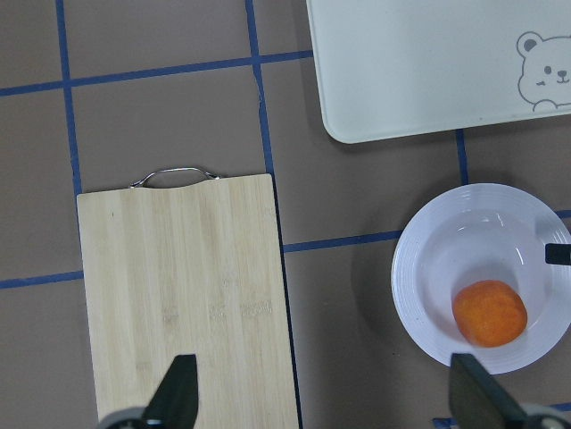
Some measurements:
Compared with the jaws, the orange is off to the right.
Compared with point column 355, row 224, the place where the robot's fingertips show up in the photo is lower.
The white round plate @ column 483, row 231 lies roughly 0.412 m from the fingertips.
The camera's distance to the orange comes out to 0.447 m.
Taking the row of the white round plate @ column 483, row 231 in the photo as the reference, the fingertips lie below it.
